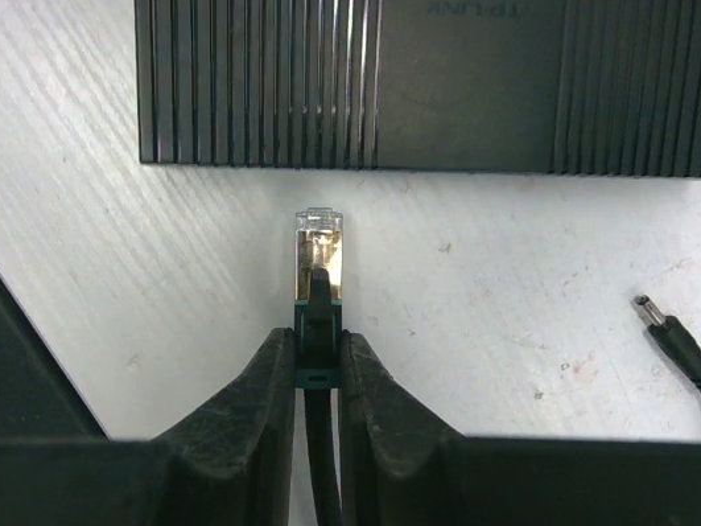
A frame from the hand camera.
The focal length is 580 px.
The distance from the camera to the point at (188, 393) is 156mm.
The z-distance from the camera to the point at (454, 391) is 162mm.
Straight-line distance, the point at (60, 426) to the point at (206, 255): 64mm.
